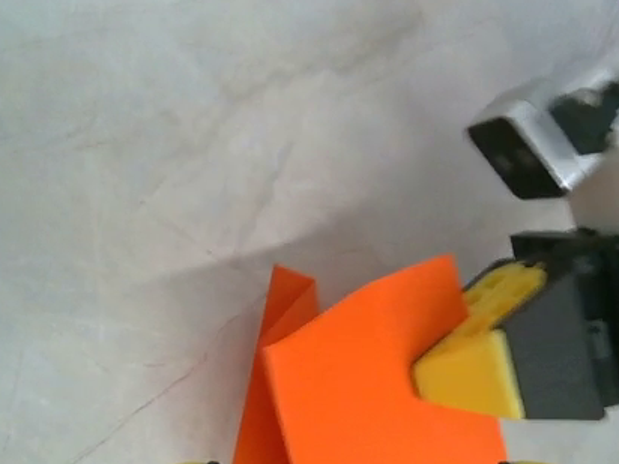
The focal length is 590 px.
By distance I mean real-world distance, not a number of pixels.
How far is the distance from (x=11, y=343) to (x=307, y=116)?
15.2 centimetres

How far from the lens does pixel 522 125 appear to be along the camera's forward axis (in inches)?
8.31

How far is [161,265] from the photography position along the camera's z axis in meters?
0.211

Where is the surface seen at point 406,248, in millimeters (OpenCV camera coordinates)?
(48, 8, 286)

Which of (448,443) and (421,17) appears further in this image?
(421,17)

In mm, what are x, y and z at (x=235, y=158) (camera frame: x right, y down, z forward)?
(-29, -29, 240)

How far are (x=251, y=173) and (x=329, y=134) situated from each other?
50mm

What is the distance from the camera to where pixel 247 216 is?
236 millimetres

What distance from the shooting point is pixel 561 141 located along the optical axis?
0.689 feet

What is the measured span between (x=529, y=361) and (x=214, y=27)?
7.09 inches

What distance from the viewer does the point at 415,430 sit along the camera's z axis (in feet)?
0.695

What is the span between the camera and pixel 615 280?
0.690 ft

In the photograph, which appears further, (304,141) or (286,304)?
(304,141)

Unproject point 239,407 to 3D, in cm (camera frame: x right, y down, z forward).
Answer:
(-2.5, 6.4, 21.4)

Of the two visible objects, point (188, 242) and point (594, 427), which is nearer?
point (188, 242)

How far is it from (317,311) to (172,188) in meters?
0.076

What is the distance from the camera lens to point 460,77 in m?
0.350

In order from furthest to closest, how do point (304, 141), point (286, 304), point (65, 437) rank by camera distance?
1. point (304, 141)
2. point (286, 304)
3. point (65, 437)

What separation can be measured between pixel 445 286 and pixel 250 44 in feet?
0.434

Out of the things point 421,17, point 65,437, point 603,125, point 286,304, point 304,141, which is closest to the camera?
point 65,437

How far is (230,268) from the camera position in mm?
226

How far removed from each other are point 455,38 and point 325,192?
15.9 cm

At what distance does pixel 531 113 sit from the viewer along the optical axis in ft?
0.690
